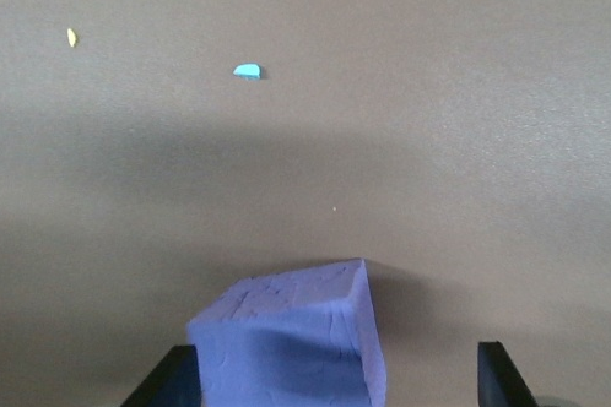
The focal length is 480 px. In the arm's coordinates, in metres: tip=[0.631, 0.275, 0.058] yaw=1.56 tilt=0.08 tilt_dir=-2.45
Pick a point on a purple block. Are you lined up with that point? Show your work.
Purple block: at (295, 373)
Spot straight below the gripper: (341, 343)
Error right in the image ≈ -0.017 m
Error up in the image ≈ -0.011 m
Image right, in the arm's axes = (cos(yaw), sin(yaw)) = (cos(1.56), sin(1.56)) = (0.011, 1.000)
Image up, in the arm's axes = (-sin(yaw), cos(yaw)) = (-1.000, 0.011)
Move = error right × image right + error up × image up = -0.017 × (0.011, 1.000) + (-0.011) × (-1.000, 0.011) = (0.011, -0.017) m
Target = tip + move = (0.631, 0.275) + (0.011, -0.017) = (0.642, 0.258) m
Length of the move = √(0.011² + (-0.017)²) = 0.02025 m
Lined up (within 0.02 m)? 0.02025 ≥ 0.02, so no
